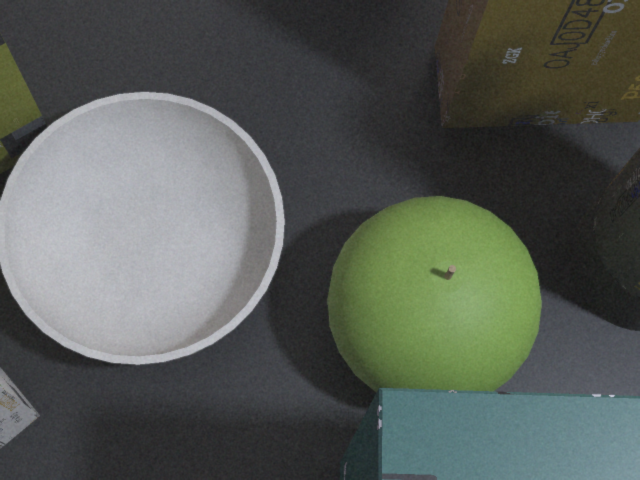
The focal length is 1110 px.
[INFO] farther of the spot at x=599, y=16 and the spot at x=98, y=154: The spot at x=98, y=154
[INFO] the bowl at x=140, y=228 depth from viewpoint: 46.2 centimetres
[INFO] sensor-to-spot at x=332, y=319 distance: 41.2 centimetres
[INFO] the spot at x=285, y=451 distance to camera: 44.1 centimetres
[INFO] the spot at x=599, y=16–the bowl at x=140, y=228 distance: 20.0 centimetres
